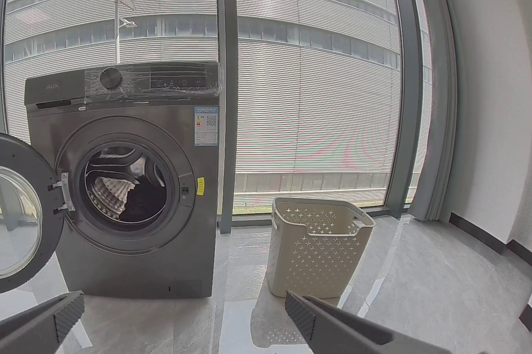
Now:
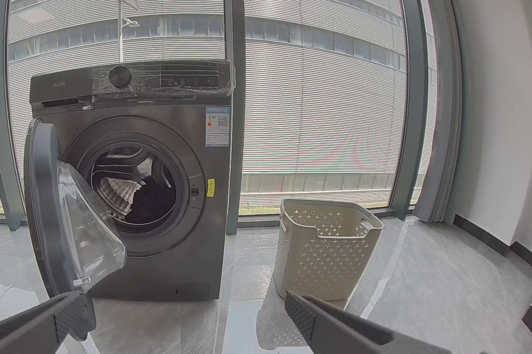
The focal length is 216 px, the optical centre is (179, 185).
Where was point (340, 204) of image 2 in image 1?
[332, 203]
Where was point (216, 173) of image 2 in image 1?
[205, 172]
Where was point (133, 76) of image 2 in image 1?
[124, 78]
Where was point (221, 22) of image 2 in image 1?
[215, 22]
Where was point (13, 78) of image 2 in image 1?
[10, 78]
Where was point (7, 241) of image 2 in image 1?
[4, 241]
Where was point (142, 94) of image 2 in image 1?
[132, 95]
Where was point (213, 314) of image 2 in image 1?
[205, 311]
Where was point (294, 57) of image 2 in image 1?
[293, 57]
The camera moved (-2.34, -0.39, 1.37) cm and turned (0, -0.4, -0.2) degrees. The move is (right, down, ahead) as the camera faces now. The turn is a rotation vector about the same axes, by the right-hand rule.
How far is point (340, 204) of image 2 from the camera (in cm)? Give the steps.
Match in image 1: (332, 203)
Lens distortion: too large to triangulate
Depth by eye: about 80.7 cm
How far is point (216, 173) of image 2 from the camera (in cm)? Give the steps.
Match in image 1: (205, 172)
Lens distortion: small
Corrected for the turn = (205, 172) rotated by (0, 0.4, 0.2) degrees = (207, 172)
Parallax in x = 207 - 216 = -9 px, too small to triangulate
Depth by eye: about 60.8 cm
